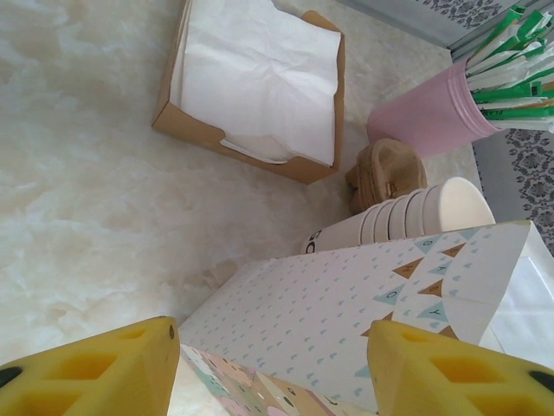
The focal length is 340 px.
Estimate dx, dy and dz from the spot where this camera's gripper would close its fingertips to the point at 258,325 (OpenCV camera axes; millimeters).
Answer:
(-9, 38, 123)

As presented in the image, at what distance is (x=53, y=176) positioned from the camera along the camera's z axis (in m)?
0.293

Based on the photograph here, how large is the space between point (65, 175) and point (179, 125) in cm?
11.1

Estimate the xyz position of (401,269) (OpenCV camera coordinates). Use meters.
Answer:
(0.065, 0.029, 0.171)

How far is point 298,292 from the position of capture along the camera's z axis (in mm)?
221

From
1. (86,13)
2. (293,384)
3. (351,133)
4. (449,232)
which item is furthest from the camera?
(351,133)

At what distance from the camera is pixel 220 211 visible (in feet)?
1.217

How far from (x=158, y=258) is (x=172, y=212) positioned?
48 millimetres

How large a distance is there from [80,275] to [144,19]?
0.279 metres

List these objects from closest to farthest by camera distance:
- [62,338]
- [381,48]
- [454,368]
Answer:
[454,368] < [62,338] < [381,48]

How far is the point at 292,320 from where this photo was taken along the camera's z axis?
7.64 inches

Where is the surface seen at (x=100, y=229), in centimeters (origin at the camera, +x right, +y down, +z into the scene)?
(-15.3, 1.6, 30.5)

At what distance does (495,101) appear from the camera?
38.8 centimetres

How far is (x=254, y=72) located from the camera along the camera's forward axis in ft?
1.237

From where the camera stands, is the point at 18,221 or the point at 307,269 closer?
the point at 307,269

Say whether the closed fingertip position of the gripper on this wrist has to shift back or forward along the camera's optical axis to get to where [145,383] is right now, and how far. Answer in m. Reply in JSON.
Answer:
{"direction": "back", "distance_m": 0.022}

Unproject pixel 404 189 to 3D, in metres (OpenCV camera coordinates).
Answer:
(0.184, -0.030, 0.468)

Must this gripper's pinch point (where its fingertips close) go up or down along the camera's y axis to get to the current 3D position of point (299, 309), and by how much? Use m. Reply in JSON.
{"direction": "down", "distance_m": 0.024}

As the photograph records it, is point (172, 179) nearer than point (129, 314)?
No

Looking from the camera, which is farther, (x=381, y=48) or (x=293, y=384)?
(x=381, y=48)

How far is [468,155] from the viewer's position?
0.692m

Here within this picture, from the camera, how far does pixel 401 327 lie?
8.4 centimetres

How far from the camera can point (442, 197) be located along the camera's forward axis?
26.1 cm

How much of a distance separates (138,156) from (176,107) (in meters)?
0.069

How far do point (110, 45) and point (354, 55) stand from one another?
1.250 ft

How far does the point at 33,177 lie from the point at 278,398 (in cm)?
26.5

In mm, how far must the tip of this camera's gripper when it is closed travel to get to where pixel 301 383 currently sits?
63
